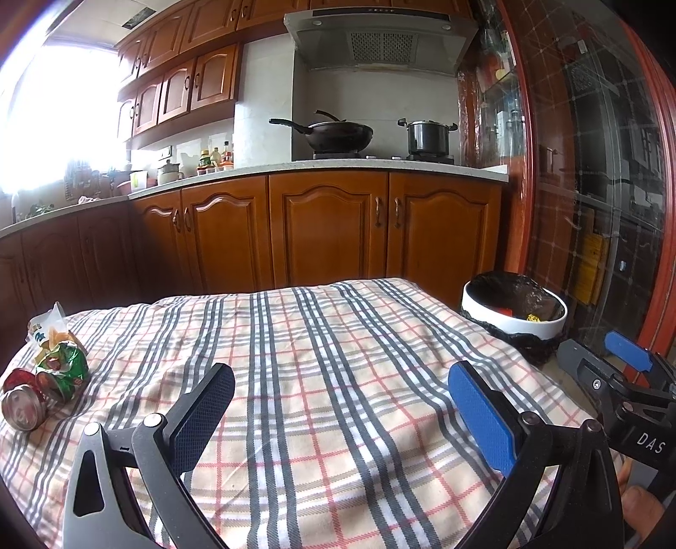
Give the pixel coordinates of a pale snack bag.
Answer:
(44, 327)

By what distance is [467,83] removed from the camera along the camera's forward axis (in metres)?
1.01

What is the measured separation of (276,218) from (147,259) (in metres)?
0.72

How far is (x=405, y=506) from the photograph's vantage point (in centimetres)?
11.9

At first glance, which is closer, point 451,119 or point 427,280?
point 427,280

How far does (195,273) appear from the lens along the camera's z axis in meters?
1.03

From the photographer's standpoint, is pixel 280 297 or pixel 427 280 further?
pixel 427 280

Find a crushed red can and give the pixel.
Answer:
(19, 408)

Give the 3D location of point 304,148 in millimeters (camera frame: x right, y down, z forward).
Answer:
(-168, -671, 1131)

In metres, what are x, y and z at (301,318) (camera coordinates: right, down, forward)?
(-0.050, 0.037, 0.347)

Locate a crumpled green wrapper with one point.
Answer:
(64, 370)

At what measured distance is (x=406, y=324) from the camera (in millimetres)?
325

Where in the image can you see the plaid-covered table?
(330, 363)

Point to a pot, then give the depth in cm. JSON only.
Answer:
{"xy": [427, 137], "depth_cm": 96.7}

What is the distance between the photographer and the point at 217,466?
14.8 centimetres

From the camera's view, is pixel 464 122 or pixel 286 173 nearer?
pixel 286 173

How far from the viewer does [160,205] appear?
3.110ft

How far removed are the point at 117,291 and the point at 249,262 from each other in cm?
73.1

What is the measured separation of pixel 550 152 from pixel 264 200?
3.394ft

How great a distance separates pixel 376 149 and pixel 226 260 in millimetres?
938

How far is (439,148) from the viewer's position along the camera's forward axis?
977mm

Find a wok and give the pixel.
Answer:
(334,135)

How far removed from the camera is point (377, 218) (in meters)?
0.86
